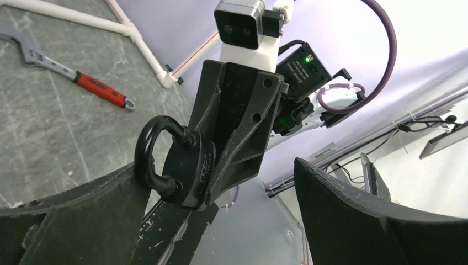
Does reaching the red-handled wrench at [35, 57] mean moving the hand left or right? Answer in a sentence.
With the gripper as reference, the red-handled wrench at [35, 57] sits to the left.
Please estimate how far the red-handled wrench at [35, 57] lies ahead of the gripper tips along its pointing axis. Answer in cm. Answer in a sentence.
Depth-wise, along the approach, the red-handled wrench at [35, 57] lies in front of the fingers by 27.4 cm.
